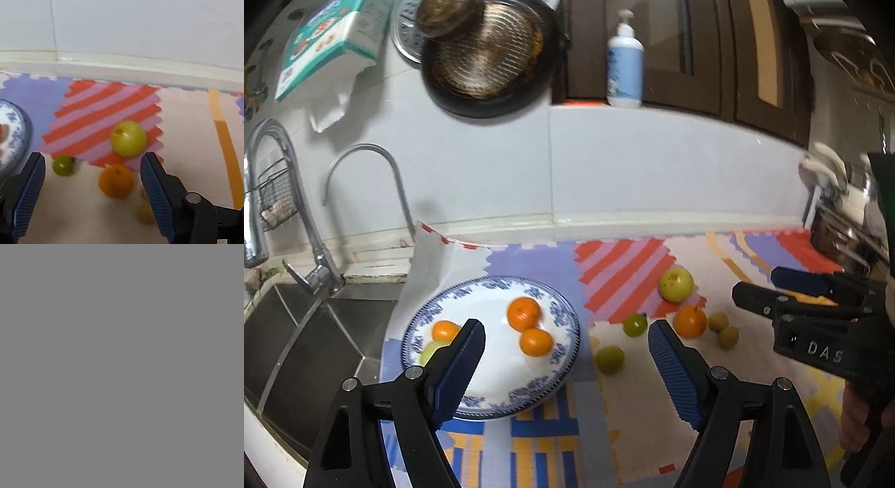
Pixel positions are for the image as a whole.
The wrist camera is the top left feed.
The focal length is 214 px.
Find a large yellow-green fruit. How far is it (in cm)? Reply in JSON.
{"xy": [129, 138], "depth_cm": 26.2}
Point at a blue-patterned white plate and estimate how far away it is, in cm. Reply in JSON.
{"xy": [16, 135], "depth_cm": 31.3}
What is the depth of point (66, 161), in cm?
25.7
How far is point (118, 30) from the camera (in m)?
0.374
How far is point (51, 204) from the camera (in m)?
0.231
